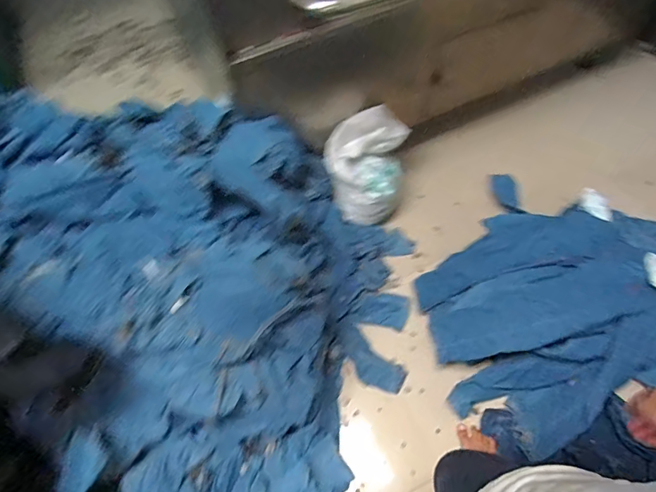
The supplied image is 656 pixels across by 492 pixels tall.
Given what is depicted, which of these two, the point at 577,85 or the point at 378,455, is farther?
the point at 577,85

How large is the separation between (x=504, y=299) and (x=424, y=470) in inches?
22.14

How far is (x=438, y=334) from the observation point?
1.429 meters

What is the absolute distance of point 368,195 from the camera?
1571 millimetres

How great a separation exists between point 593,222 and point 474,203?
0.469m

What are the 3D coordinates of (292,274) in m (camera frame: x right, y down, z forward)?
(-0.097, 0.078, 1.203)

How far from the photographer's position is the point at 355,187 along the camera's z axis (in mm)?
1557

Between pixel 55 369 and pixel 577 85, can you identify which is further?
pixel 577 85

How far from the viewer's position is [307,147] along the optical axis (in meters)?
1.495

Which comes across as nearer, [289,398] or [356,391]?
[289,398]

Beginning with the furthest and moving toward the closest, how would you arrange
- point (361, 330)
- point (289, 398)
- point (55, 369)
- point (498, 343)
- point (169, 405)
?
point (361, 330), point (498, 343), point (289, 398), point (169, 405), point (55, 369)

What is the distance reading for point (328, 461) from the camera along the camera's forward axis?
1.274m

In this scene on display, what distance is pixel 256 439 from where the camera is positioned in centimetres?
123.7

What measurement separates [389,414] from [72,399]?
2.897 ft

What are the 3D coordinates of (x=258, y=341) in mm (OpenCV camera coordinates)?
(-177, 244, 1110)

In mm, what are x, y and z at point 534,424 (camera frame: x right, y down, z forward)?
(627, 540, 1302)

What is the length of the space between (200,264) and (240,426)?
18.85 inches

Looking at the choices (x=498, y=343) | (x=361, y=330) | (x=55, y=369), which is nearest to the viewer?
(x=55, y=369)

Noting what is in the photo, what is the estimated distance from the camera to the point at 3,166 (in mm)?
1029

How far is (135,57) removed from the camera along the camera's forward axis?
2.260 metres

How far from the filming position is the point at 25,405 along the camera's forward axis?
975mm

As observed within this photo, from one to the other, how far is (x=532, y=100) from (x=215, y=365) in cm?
152.8

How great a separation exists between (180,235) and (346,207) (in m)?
0.676
